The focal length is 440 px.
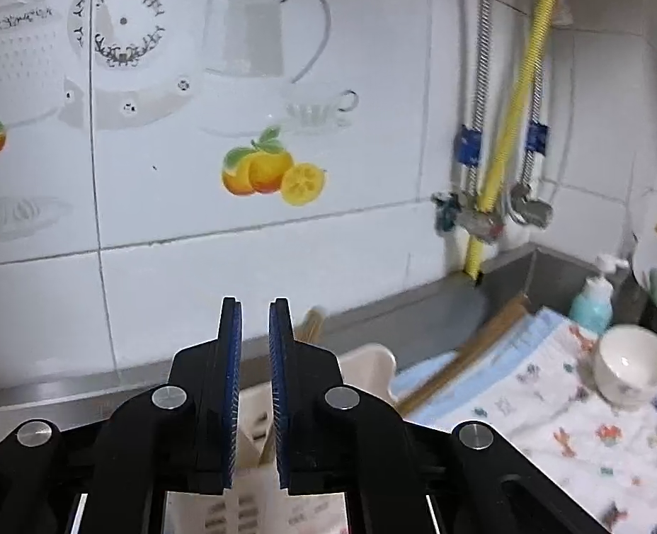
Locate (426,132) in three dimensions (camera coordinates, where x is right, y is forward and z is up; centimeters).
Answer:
(10.8, 44.6, 13.9)

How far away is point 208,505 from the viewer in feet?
0.736

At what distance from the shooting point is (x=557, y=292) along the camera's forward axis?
25.74 inches

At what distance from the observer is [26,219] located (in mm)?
243

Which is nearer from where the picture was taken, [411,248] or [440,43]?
[440,43]

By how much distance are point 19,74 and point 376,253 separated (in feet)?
1.216

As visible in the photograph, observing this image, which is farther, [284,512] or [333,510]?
[333,510]

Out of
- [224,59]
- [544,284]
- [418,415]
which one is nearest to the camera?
[224,59]

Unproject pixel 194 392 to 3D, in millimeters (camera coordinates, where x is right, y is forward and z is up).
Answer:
(-27, 86, -27)

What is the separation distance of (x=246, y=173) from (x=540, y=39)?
0.364 m

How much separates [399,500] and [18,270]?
297mm

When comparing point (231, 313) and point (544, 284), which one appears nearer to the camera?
point (231, 313)

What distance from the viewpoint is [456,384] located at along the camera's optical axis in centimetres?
52.8

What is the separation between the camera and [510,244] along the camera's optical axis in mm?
657

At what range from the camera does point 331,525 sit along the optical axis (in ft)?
1.073

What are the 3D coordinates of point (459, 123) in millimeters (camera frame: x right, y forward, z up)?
(158, 475, 160)

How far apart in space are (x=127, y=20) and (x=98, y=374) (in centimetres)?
27.6

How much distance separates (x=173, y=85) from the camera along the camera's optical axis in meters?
0.272

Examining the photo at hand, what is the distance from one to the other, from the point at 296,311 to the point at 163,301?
136mm

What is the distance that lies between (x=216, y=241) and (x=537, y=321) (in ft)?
1.514

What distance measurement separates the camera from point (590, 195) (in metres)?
0.597

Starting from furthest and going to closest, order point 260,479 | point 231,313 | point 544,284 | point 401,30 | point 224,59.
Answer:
1. point 544,284
2. point 401,30
3. point 224,59
4. point 260,479
5. point 231,313

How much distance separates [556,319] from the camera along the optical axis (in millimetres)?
561
